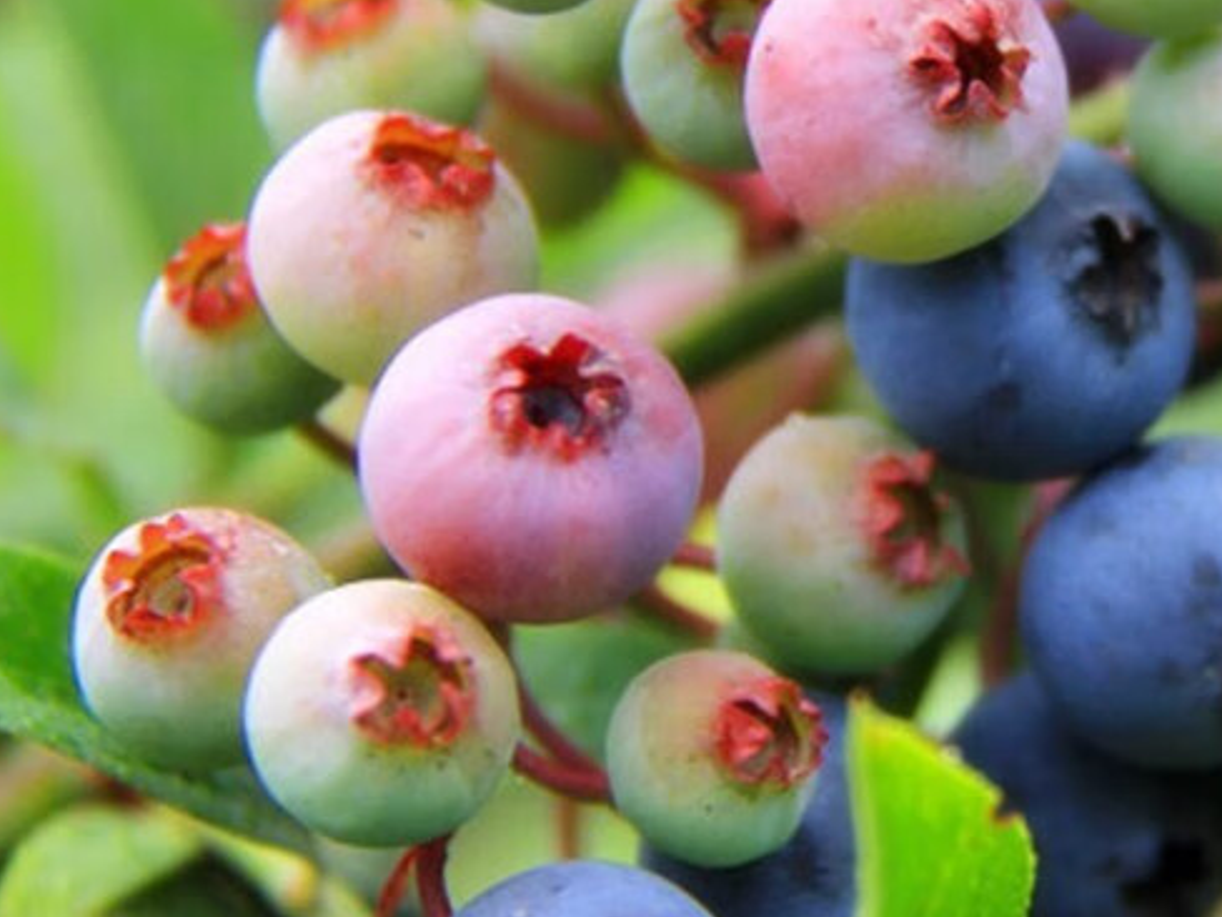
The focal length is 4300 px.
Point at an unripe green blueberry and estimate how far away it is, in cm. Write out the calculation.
Pixel: (381, 715)
Edges: (244, 722), (519, 705)
Span in the image = sqrt((519 - 244)**2 + (722 - 705)**2) = 276 px
Real span ~ 1.0 cm
Distance from the camera = focal length * real span / span in the image = 4300 * 1.0 / 276 = 15.6 cm
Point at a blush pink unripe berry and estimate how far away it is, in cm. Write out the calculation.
Pixel: (532, 459)
Edges: (361, 422), (697, 494)
Span in the image = sqrt((697 - 361)**2 + (494 - 422)**2) = 344 px
Real span ~ 1.3 cm
Distance from the camera = focal length * real span / span in the image = 4300 * 1.3 / 344 = 16.2 cm
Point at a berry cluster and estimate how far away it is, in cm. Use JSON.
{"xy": [990, 174], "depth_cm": 17.1}
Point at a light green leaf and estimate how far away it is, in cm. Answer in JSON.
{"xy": [922, 900], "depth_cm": 15.5}
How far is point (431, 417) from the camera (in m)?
0.167
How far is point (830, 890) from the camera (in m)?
0.173
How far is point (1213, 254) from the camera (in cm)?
20.3
